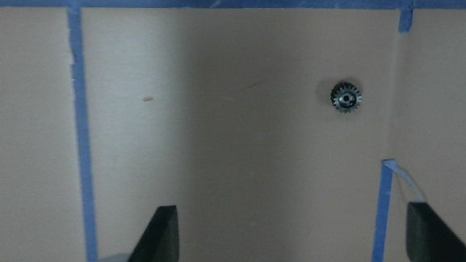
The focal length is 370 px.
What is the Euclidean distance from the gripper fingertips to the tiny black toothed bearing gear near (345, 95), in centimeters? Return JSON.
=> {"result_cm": 14.3}
